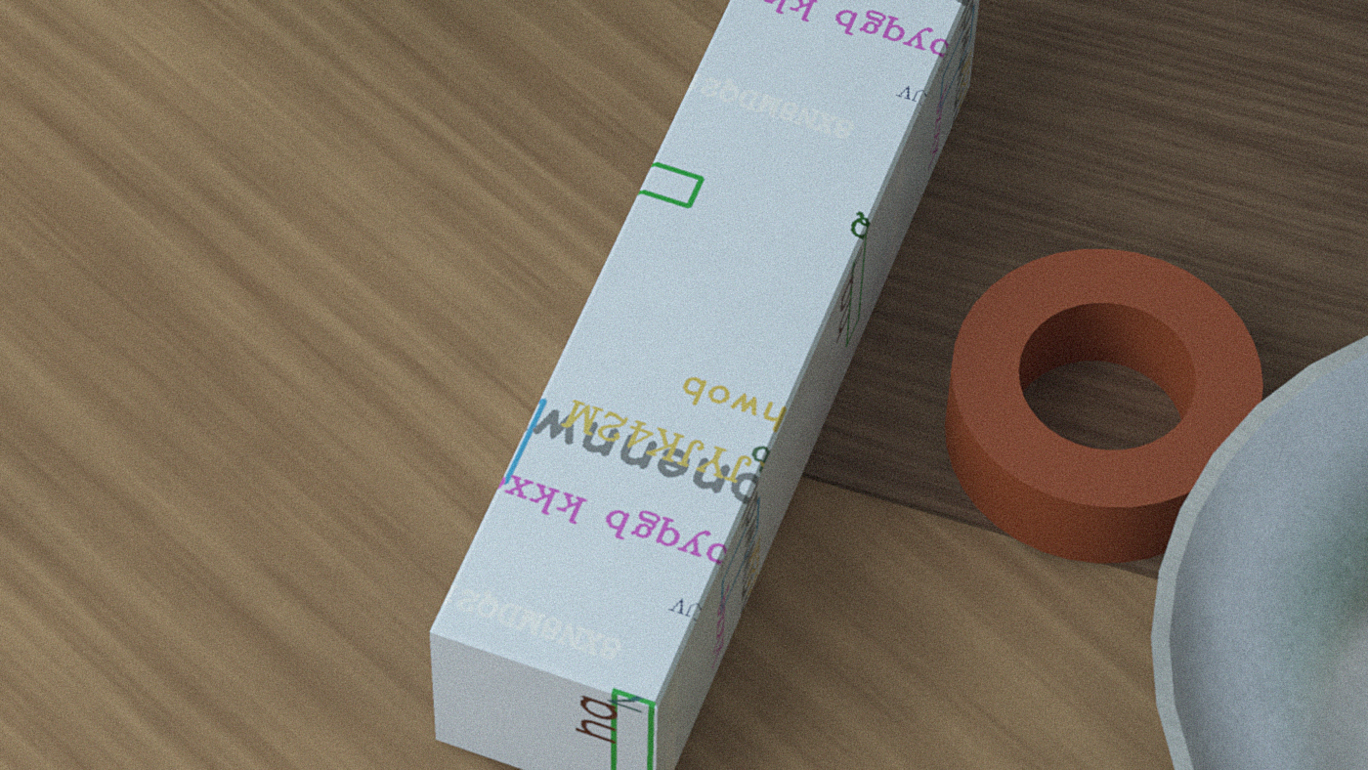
(1) Does the width of the roll of tape seen at (x=1106, y=325) exceed 20 mm? Return a boolean.
Solution: true
